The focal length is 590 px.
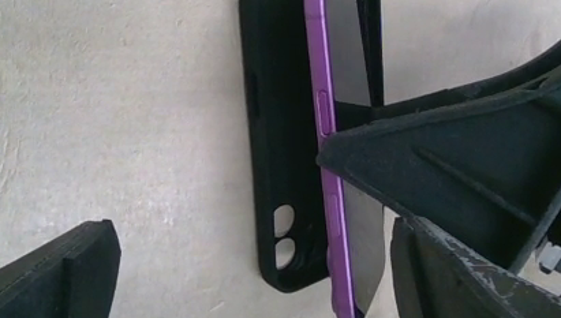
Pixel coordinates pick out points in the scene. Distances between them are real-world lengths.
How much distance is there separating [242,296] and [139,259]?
59 mm

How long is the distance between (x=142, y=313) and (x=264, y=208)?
0.229 ft

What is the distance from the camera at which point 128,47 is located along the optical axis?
0.224 metres

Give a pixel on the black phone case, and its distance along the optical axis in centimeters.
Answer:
[280,139], 26.7 centimeters

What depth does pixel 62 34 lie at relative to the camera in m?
0.208

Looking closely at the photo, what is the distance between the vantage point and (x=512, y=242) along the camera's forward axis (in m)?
0.198

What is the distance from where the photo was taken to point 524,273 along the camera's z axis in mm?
430

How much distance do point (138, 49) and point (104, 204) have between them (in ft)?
0.203

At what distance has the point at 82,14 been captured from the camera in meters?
0.211

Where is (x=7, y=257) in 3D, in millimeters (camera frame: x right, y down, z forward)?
(-99, 35, 215)

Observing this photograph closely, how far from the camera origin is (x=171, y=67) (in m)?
0.236

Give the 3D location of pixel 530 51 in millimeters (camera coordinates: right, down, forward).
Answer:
(165, -71, 381)

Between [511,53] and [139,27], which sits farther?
[511,53]

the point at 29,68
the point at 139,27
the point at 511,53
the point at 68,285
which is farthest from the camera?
the point at 511,53

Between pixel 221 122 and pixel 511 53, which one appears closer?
pixel 221 122

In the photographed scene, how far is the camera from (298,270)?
0.293 meters

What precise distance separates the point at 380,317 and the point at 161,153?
0.176 meters

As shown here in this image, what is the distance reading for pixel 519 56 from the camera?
0.375 meters
